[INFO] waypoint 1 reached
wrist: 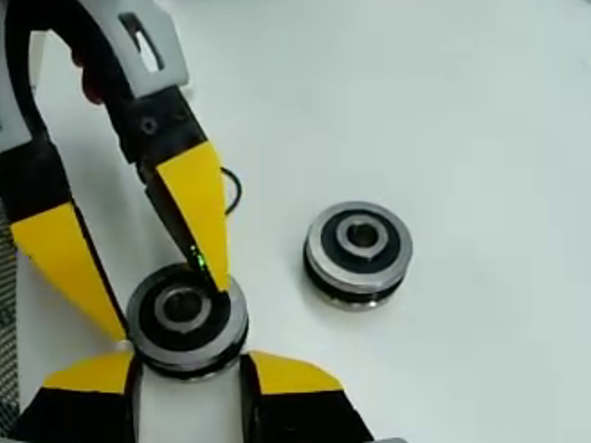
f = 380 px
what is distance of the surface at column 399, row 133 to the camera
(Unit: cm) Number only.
22.2

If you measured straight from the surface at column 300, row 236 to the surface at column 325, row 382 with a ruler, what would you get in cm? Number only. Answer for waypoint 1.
8.7

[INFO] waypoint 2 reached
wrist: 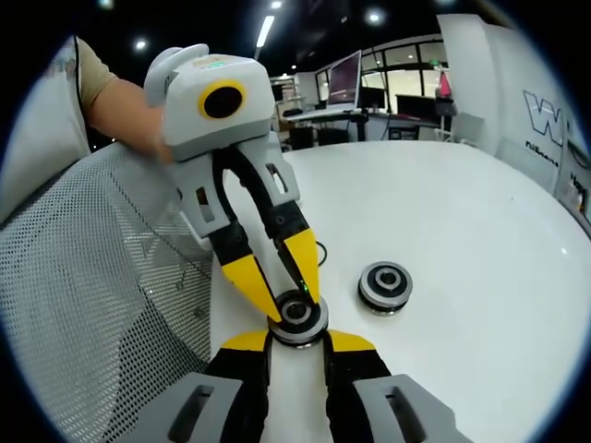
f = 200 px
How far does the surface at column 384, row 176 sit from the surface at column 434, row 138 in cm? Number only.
200.5

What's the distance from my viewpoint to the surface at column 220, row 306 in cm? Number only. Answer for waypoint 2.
15.5

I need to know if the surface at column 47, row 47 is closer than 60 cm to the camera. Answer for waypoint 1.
yes

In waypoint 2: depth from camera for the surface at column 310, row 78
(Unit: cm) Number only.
367.4

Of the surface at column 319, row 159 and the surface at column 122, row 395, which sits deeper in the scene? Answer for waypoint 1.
surface at column 319, row 159

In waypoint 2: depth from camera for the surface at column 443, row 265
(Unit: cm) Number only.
15.3

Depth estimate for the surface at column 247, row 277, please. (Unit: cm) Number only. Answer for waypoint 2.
11.0

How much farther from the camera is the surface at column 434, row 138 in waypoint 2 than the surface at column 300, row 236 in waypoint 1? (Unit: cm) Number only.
136.1

